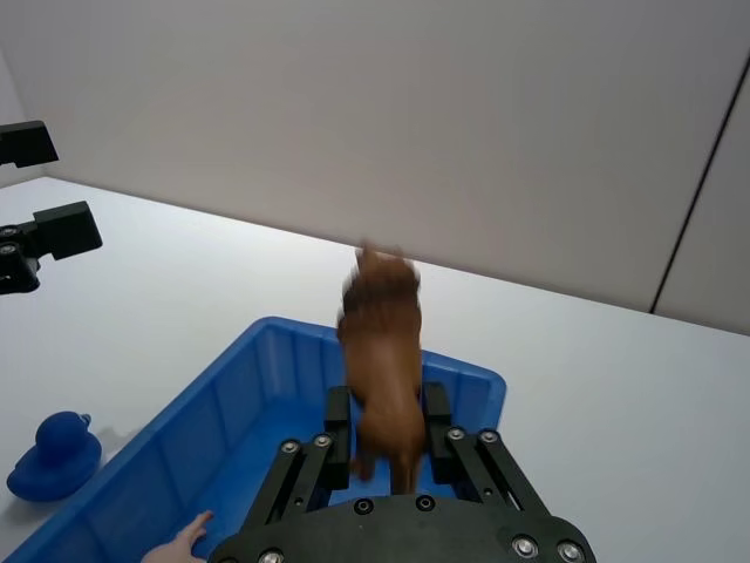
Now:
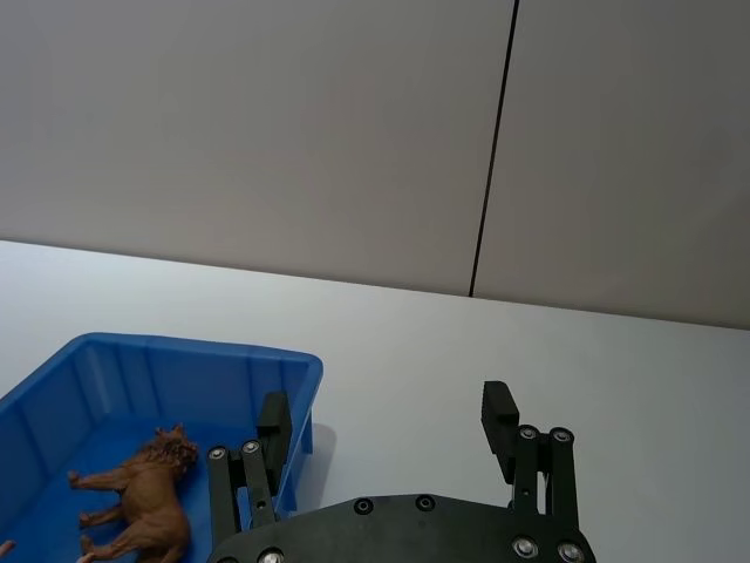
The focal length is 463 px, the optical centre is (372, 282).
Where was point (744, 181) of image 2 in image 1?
out of view
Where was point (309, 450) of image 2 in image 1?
hidden
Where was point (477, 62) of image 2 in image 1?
[716, 36]
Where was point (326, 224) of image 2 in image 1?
[492, 218]
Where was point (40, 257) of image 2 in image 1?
[215, 228]
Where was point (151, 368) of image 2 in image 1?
[324, 359]
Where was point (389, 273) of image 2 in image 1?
[557, 277]
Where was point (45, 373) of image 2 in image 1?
[233, 353]
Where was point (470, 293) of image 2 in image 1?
[651, 310]
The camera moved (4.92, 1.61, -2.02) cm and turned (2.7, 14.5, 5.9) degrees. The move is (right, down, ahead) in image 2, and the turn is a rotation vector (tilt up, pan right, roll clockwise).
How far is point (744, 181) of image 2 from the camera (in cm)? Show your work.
In image 1: out of view, so can't triangulate
Depth by eye ≈ 44.0 cm
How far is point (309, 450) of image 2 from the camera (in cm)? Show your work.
In image 1: hidden, so can't triangulate
Depth by eye ≈ 32.9 cm
